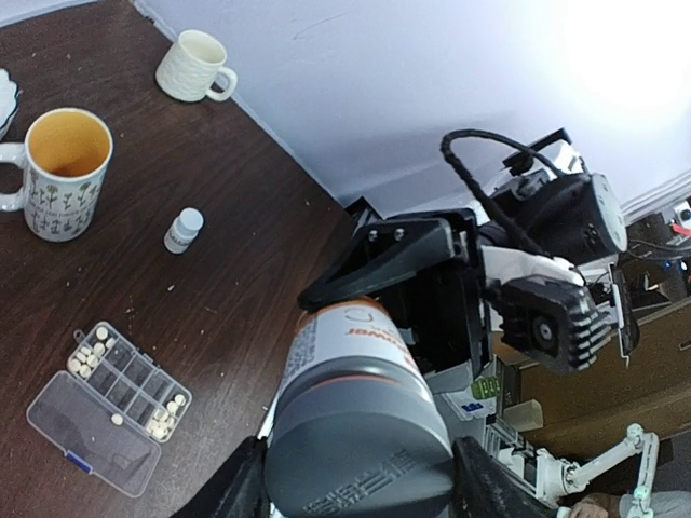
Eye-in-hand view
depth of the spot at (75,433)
9.9 in
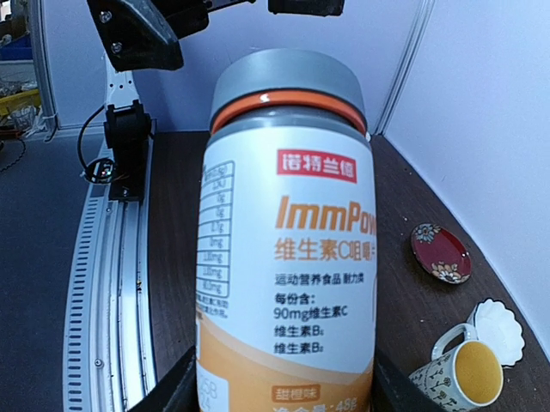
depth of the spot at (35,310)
11.8 in
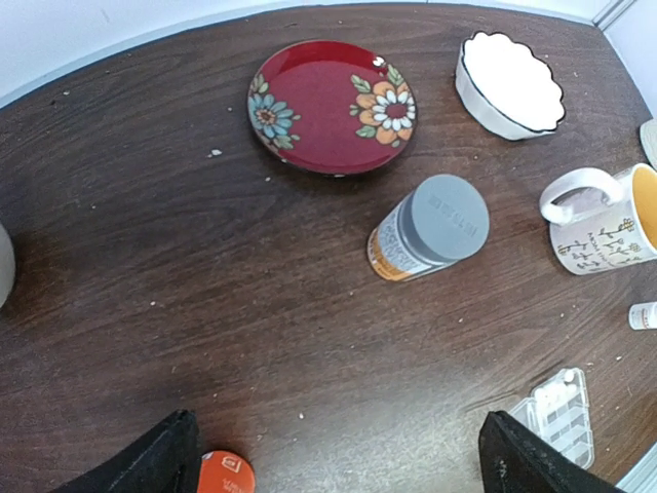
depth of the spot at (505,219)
12.6 in
